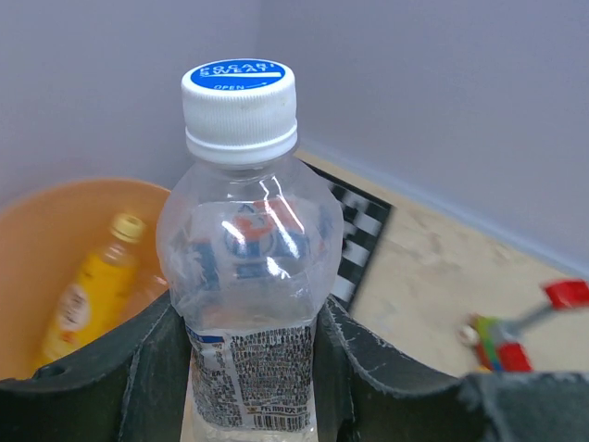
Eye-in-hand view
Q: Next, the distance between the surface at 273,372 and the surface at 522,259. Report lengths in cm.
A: 76.7
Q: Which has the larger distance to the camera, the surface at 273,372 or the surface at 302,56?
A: surface at 302,56
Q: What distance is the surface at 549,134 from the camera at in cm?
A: 64.7
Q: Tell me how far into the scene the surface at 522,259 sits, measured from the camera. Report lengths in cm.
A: 75.0
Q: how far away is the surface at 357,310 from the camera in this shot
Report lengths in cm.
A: 62.6
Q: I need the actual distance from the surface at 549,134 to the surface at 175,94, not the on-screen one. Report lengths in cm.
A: 58.1
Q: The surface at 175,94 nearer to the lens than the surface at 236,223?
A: No.
